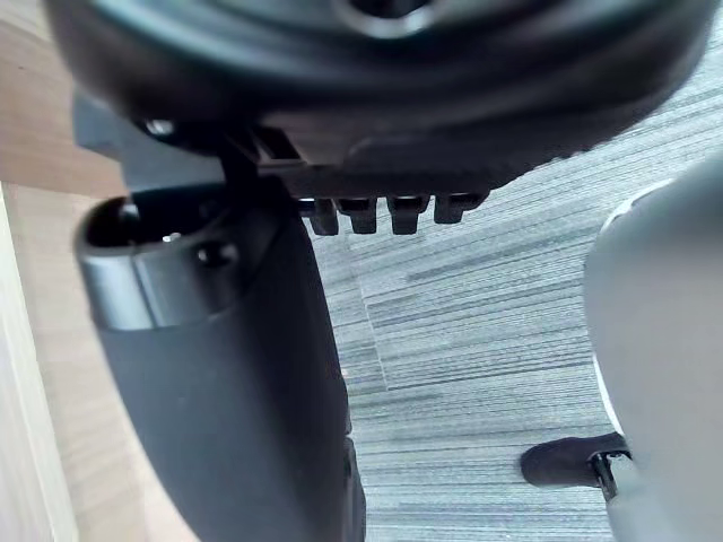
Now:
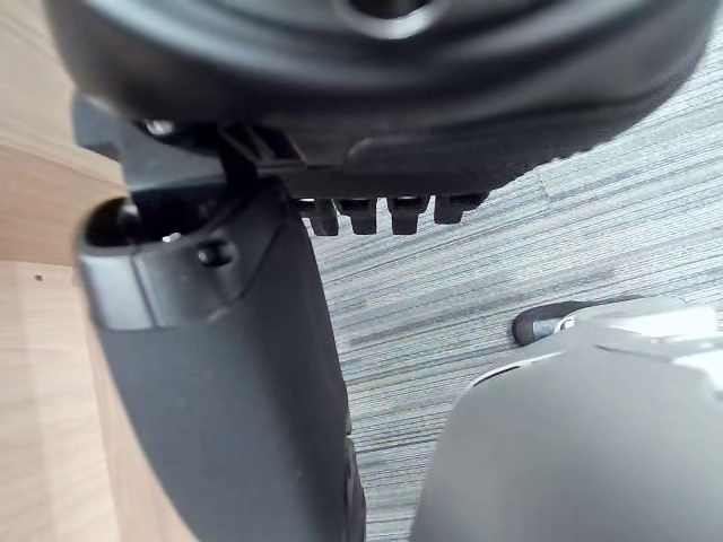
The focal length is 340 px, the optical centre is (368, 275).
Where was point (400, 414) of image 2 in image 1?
[459, 350]
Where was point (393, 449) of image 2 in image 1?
[450, 384]
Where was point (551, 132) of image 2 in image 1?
on the gripper
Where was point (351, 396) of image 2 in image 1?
[407, 332]
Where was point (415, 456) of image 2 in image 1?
[473, 390]
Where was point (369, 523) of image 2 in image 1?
[424, 452]
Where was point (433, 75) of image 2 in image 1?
on the gripper
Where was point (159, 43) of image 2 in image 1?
on the gripper
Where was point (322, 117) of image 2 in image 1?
on the gripper
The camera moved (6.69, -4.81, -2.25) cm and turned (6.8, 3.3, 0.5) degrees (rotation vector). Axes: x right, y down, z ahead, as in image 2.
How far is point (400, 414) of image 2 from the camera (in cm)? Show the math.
Match in image 1: (459, 350)
Lens distortion: small
With the camera's turn undone = (459, 350) rotated by (-6.8, -3.3, -0.5) degrees = (442, 392)
Shift in x = 442 - 400 = 42 px
Pixels from centre = 442 - 368 = 74 px
Depth = (focal length · move right - pixels from centre · move ahead) / shift = (340 · 6.69 - 74 · (-2.25)) / 42 = (2274.6 - (-166.5)) / 42 = 2441.1 / 42 = 58.1 cm
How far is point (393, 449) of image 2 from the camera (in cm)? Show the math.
Match in image 1: (450, 384)
Lens distortion: small
With the camera's turn undone = (450, 384) rotated by (-6.8, -3.3, -0.5) degrees = (434, 428)
Shift in x = 434 - 393 = 41 px
Pixels from centre = 434 - 368 = 66 px
Depth = (focal length · move right - pixels from centre · move ahead) / shift = (340 · 6.69 - 66 · (-2.25)) / 41 = (2274.6 - (-148.5)) / 41 = 2423.1 / 41 = 59.1 cm
